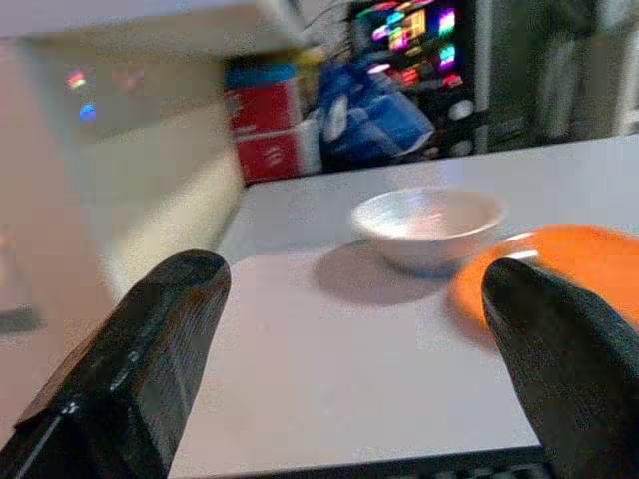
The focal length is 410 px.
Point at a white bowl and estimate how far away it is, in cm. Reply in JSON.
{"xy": [429, 225], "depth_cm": 50.1}
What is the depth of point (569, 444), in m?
0.071
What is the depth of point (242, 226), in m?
0.675
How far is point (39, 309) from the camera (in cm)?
39.6
